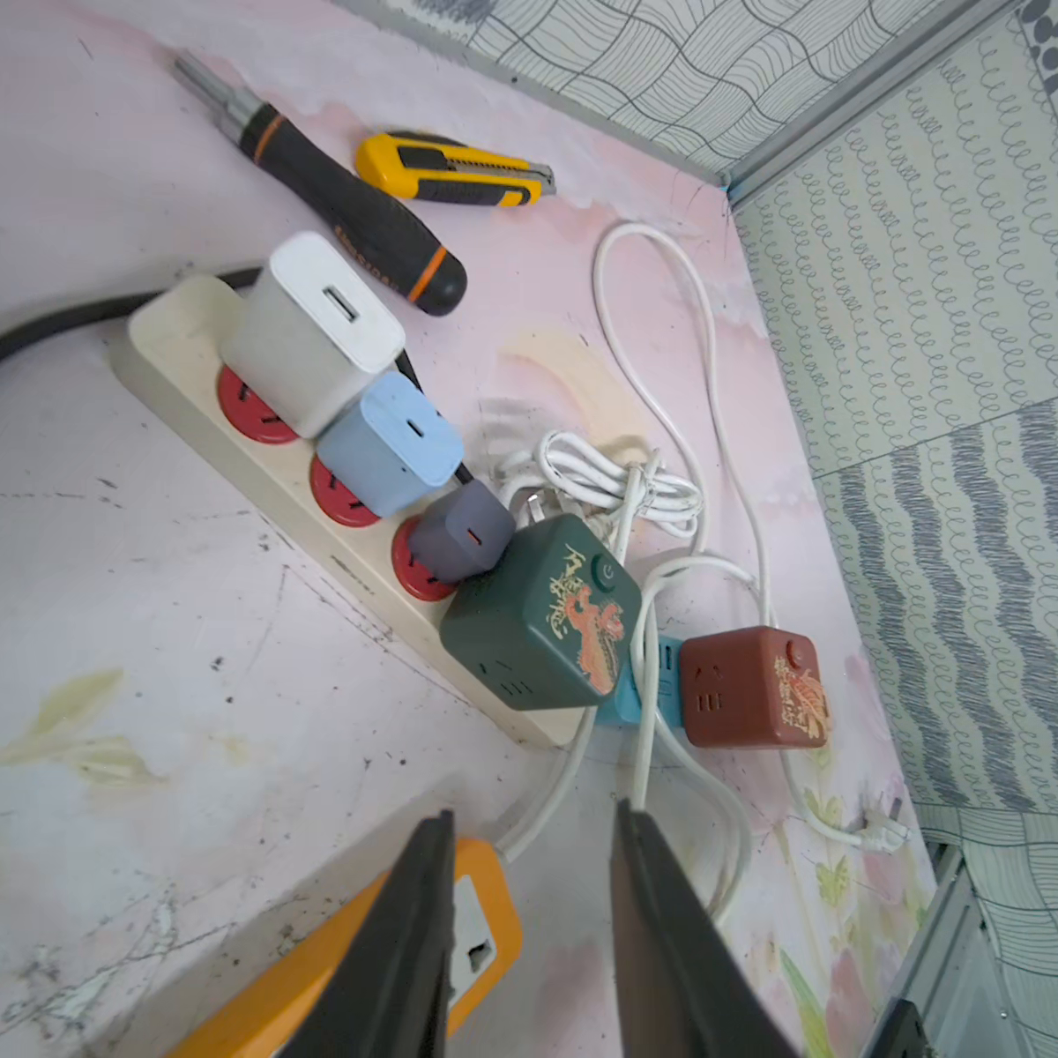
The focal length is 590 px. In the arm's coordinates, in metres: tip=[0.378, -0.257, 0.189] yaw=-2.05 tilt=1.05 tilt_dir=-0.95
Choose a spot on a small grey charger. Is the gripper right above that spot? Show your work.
Small grey charger: at (463, 531)
Where the gripper would land: (242, 821)
Gap right in the picture: about 0.047 m
Gap up in the picture: about 0.098 m
Picture right, in the arm's axes = (cos(yaw), sin(yaw)) = (cos(-2.05), sin(-2.05)) = (-0.461, -0.887)
Picture up, in the arm's axes = (-sin(yaw), cos(yaw)) = (0.887, -0.461)
Move = gap right * picture right + gap up * picture up = 0.047 * (-0.461, -0.887) + 0.098 * (0.887, -0.461) = (0.065, -0.087) m
New position = tip + move = (0.378, -0.257) + (0.065, -0.087) = (0.443, -0.344) m
Length of the move = sqrt(0.065^2 + (-0.087)^2) = 0.109 m
Lined up (within 0.02 m)? 0.109 >= 0.02, so no
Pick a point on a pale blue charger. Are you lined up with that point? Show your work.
Pale blue charger: at (390, 450)
Where the gripper would land: (242, 821)
Gap right in the picture: about 0.010 m
Gap up in the picture: about 0.116 m
Picture right, in the arm's axes = (cos(yaw), sin(yaw)) = (cos(-2.05), sin(-2.05)) = (-0.461, -0.887)
Picture up, in the arm's axes = (-sin(yaw), cos(yaw)) = (0.887, -0.461)
Move = gap right * picture right + gap up * picture up = 0.010 * (-0.461, -0.887) + 0.116 * (0.887, -0.461) = (0.098, -0.062) m
New position = tip + move = (0.378, -0.257) + (0.098, -0.062) = (0.476, -0.319) m
Length of the move = sqrt(0.098^2 + (-0.062)^2) = 0.116 m
Lined up (within 0.02 m)? 0.116 >= 0.02, so no
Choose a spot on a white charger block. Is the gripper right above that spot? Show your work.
White charger block: at (313, 337)
Where the gripper would land: (242, 821)
Gap right in the picture: about -0.026 m, ignoring height (the point only appears right of the landing spot because of the viewpoint)
Gap up in the picture: about 0.136 m
Picture right, in the arm's axes = (cos(yaw), sin(yaw)) = (cos(-2.05), sin(-2.05)) = (-0.461, -0.887)
Picture up, in the arm's axes = (-sin(yaw), cos(yaw)) = (0.887, -0.461)
Move = gap right * picture right + gap up * picture up = -0.026 * (-0.461, -0.887) + 0.136 * (0.887, -0.461) = (0.133, -0.040) m
New position = tip + move = (0.378, -0.257) + (0.133, -0.040) = (0.511, -0.297) m
Length of the move = sqrt(0.133^2 + (-0.040)^2) = 0.139 m
Lined up (within 0.02 m)? 0.139 >= 0.02, so no
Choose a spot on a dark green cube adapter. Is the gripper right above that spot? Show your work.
Dark green cube adapter: at (544, 612)
Where the gripper would land: (242, 821)
Gap right in the picture: about 0.070 m
Gap up in the picture: about 0.065 m
Picture right, in the arm's axes = (cos(yaw), sin(yaw)) = (cos(-2.05), sin(-2.05)) = (-0.461, -0.887)
Picture up, in the arm's axes = (-sin(yaw), cos(yaw)) = (0.887, -0.461)
Move = gap right * picture right + gap up * picture up = 0.070 * (-0.461, -0.887) + 0.065 * (0.887, -0.461) = (0.025, -0.092) m
New position = tip + move = (0.378, -0.257) + (0.025, -0.092) = (0.403, -0.349) m
Length of the move = sqrt(0.025^2 + (-0.092)^2) = 0.095 m
Lined up (within 0.02 m)? 0.095 >= 0.02, so no
